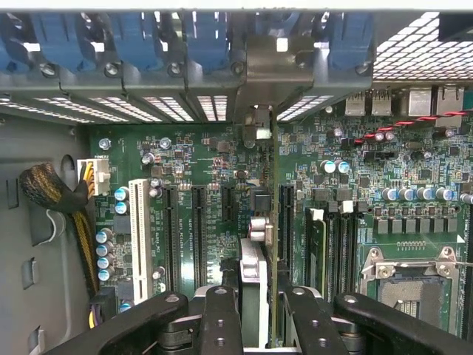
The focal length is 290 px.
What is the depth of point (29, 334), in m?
0.148
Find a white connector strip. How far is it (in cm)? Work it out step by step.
Pixel: (138, 186)
Opposite edges: (132, 242), (150, 241)
Apparent size = sqrt((150 - 132)^2 + (242 - 241)^2) = 18 px
Real size: about 1.2 cm
Depth = focal length * real size / apparent size = 290 * 1.2 / 18 = 19.3 cm
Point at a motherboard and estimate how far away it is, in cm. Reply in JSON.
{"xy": [372, 223], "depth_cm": 21.2}
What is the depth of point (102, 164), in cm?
19.0
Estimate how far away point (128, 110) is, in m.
0.140
